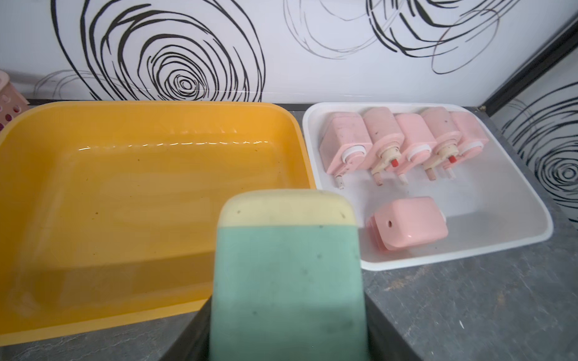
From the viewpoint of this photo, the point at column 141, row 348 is 22.1 centimetres away.
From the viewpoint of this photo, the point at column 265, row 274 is 6.9 centimetres away.
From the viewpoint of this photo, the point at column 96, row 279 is 23.9 centimetres away.
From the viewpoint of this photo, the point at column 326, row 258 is 7.2 centimetres away.
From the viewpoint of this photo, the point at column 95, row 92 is 37.7 centimetres away.
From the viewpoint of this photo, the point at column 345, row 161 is 31.7 centimetres away.
